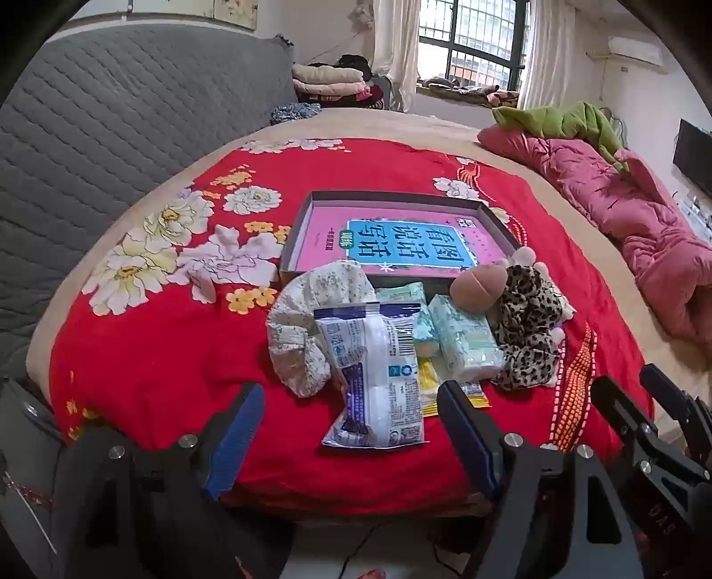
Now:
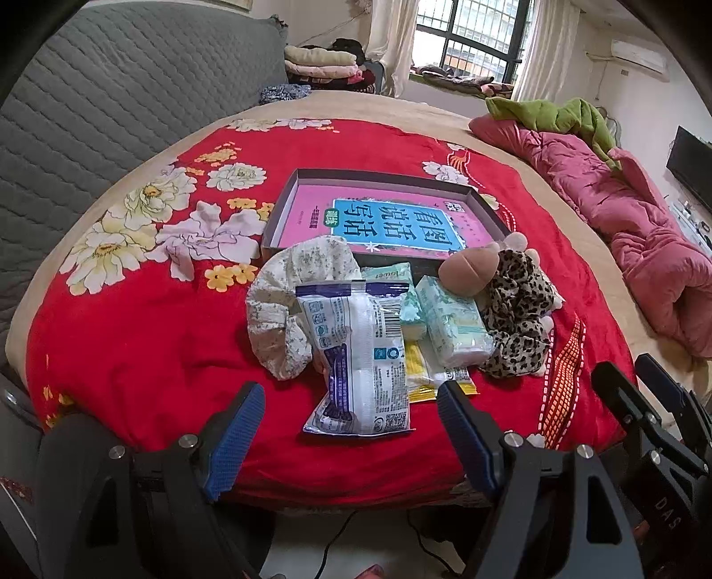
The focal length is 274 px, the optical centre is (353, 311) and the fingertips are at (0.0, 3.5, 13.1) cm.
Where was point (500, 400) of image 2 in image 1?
[512, 412]
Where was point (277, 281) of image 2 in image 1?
[296, 305]
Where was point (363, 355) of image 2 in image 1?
[378, 372]
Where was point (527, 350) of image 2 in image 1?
[537, 362]
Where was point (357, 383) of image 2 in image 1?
[373, 399]
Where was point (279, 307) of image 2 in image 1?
[298, 329]
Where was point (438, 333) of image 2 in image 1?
[450, 350]
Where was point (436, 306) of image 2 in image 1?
[447, 323]
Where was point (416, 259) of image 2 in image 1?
[429, 278]
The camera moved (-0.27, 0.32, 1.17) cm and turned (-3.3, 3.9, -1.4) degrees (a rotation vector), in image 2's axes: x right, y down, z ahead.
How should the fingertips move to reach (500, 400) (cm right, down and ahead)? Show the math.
In image 1: (512, 412)
Lens distortion: too large to triangulate
Depth: about 19.8 cm
Right of the camera: about 12.5 cm
Down from the camera: about 7.5 cm
From the fingertips = (right, down, depth) - fingertips = (12.5, 7.5, 19.8) - (0.0, 3.5, 13.1) = (12.5, 4.0, 6.7) cm
Between the fingers? no
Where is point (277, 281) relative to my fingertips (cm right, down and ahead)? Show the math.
In image 1: (296, 305)
Lens distortion: small
Without the rotation = (296, 305) rotated by (3.3, -3.9, 1.4) degrees = (276, 287)
Shift in y = 287 - 281 = 6 px, too small to triangulate
Depth: about 17.8 cm
Right of the camera = (x - centre x) * depth / focal length = (277 - 353) * 17.8 / 274 = -4.9 cm
Down from the camera = (y - centre y) * depth / focal length = (281 - 311) * 17.8 / 274 = -1.9 cm
From the fingertips = (right, down, depth) - fingertips = (-4.9, -1.9, 17.8) - (0.0, 3.5, 13.1) = (-4.9, -5.4, 4.7) cm
Between the fingers? no
